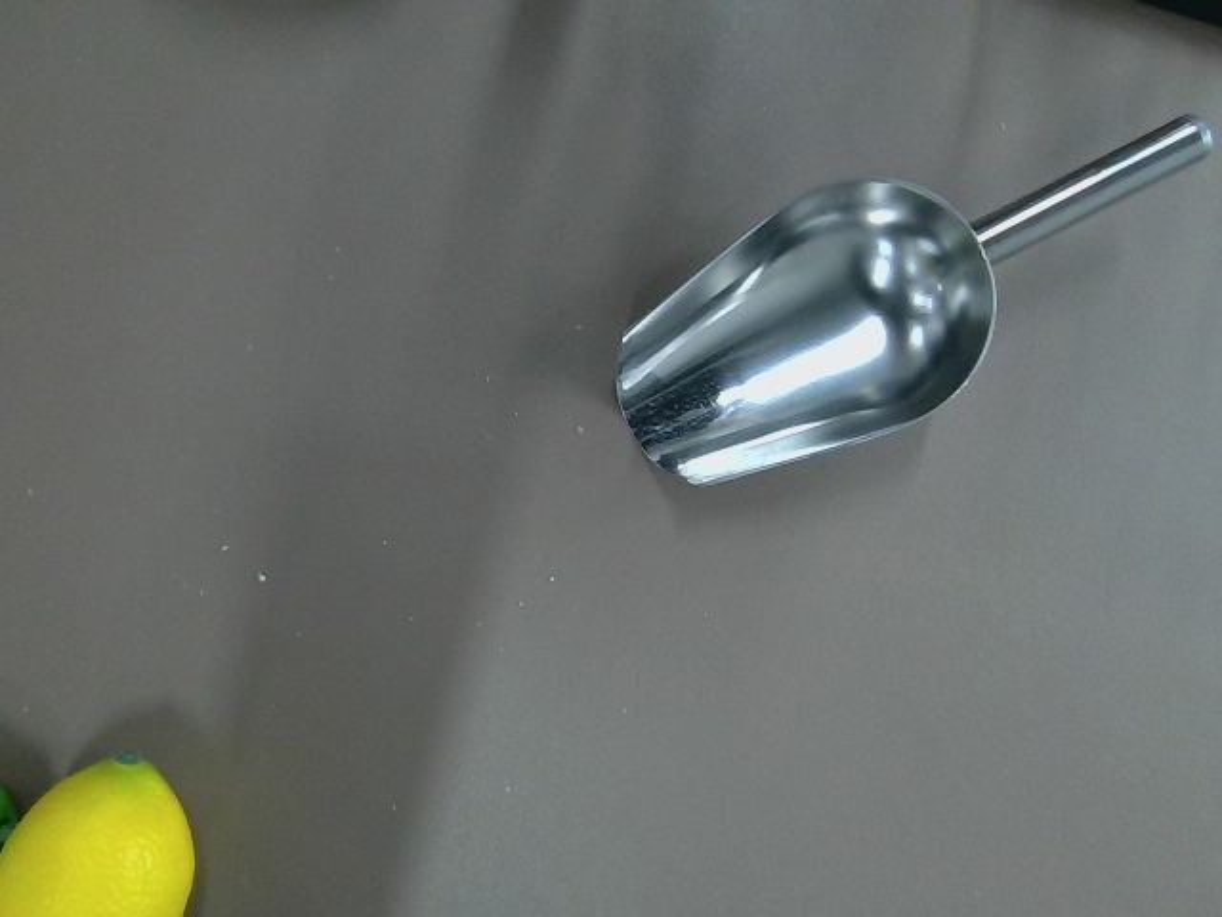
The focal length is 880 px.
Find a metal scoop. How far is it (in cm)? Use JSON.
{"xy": [842, 319], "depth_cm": 35.5}
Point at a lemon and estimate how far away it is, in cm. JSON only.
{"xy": [104, 849], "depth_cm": 31.0}
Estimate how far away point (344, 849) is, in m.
0.360
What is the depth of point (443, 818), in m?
0.361
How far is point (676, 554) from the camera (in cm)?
36.9
